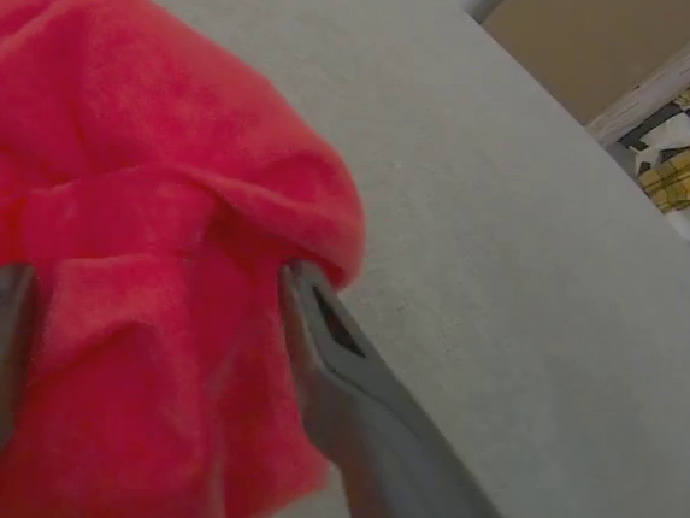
Report the depth value at the surface at (x=324, y=77). I need it in m.
Answer:
0.362 meters or so.
Report the depth value at the surface at (x=638, y=219). I need it in m.
Answer:
0.513 meters or so.
Report the depth value at the surface at (x=113, y=419). I need it in m.
Answer:
0.097 meters or so.
Report the depth value at the surface at (x=614, y=235). I need it in m.
Answer:
0.463 meters or so.
Report the depth value at the surface at (x=587, y=219). I need it in m.
Answer:
0.456 meters or so.
Report the depth value at the surface at (x=108, y=475). I need it in m.
Answer:
0.096 meters or so.
From the camera, how far is the surface at (x=273, y=209)? I need it in m.
Answer:
Estimated at 0.109 meters.
What is the distance between the surface at (x=324, y=77) and the surface at (x=587, y=219), measured point to point? I need it in m.
Answer:
They're about 0.210 meters apart.
